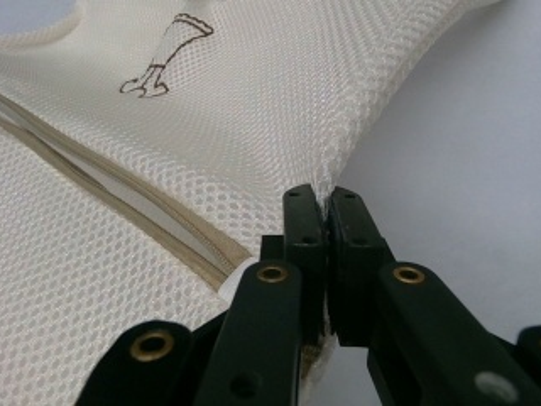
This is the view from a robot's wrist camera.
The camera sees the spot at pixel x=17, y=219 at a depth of 181 millimetres.
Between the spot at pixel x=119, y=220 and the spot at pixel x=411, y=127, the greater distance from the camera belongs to the spot at pixel x=411, y=127.
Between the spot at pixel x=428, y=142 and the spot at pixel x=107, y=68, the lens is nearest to the spot at pixel x=428, y=142.
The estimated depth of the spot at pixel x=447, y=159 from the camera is 179 millimetres.
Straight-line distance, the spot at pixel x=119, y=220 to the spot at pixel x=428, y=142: 153 millimetres.
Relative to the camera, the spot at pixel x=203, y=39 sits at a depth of 234 millimetres.
